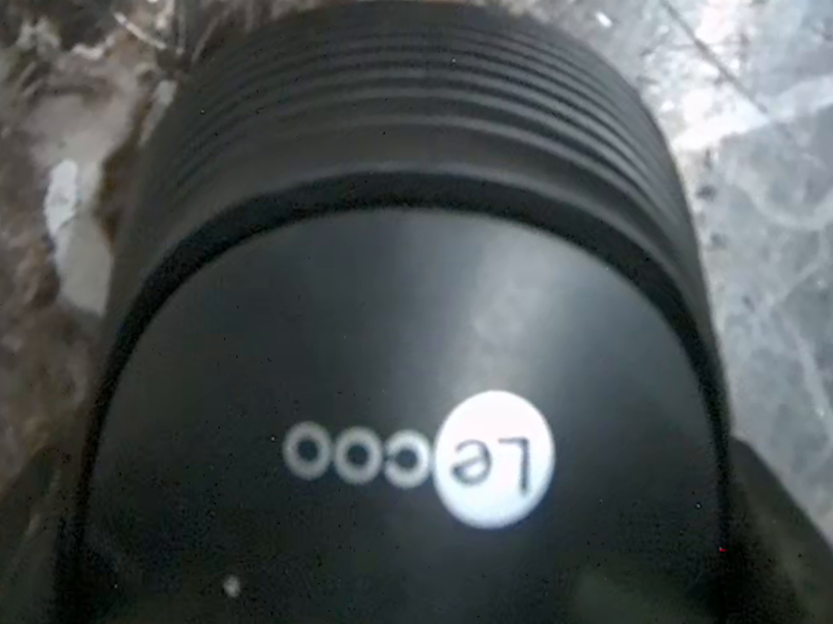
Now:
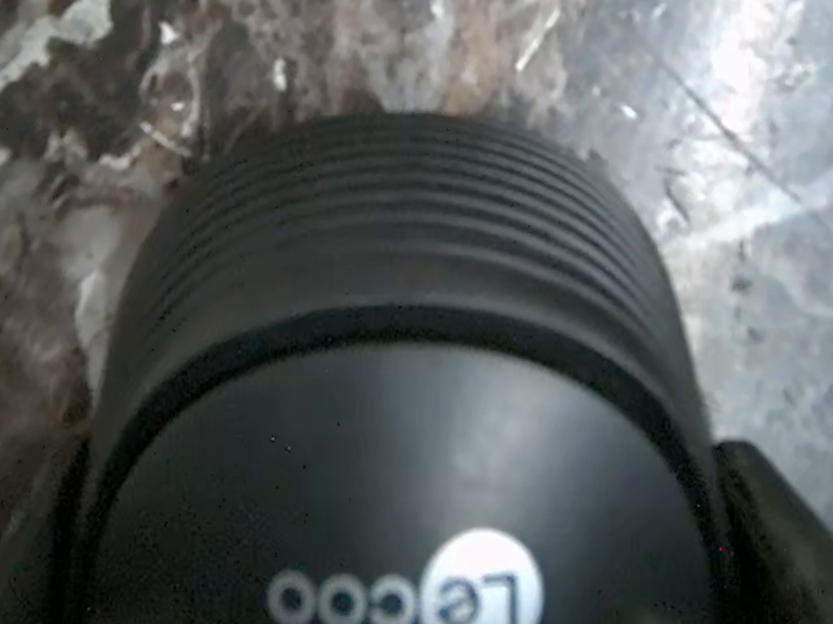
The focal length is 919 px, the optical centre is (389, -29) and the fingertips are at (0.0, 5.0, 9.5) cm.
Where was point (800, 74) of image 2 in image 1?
out of view
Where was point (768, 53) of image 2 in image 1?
out of view
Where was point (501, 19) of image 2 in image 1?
out of view
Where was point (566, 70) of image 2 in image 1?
out of view
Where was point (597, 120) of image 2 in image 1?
[572, 26]
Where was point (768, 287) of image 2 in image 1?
[732, 195]
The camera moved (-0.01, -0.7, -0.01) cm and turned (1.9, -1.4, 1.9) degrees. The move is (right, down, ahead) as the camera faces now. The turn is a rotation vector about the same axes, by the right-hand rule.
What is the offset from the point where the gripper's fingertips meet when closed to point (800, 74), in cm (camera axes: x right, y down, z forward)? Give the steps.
Match in image 1: out of view, so can't triangulate
Depth by eye ≈ 10.2 cm
Right of the camera = (x - centre x) × depth / focal length = (800 - 389) × 10.2 / 919 = 4.6 cm
Down from the camera = (y - centre y) × depth / focal length = (74 - (-29)) × 10.2 / 919 = 1.1 cm
Offset = (right, down, depth) - fingertips = (4.6, 1.1, 10.2) - (0.0, 5.0, 9.5) = (4.6, -3.9, 0.7) cm
If I closed now, would that point be between the fingertips? no
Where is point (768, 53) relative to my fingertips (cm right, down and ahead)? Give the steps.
Match in image 1: out of view, so can't triangulate
Depth by eye ≈ 10.2 cm
Right of the camera = (x - centre x) × depth / focal length = (768 - 389) × 10.2 / 919 = 4.2 cm
Down from the camera = (y - centre y) × depth / focal length = (53 - (-29)) × 10.2 / 919 = 0.9 cm
Offset = (right, down, depth) - fingertips = (4.2, 0.9, 10.2) - (0.0, 5.0, 9.5) = (4.2, -4.1, 0.7) cm
If I closed now, would that point be between the fingertips? no
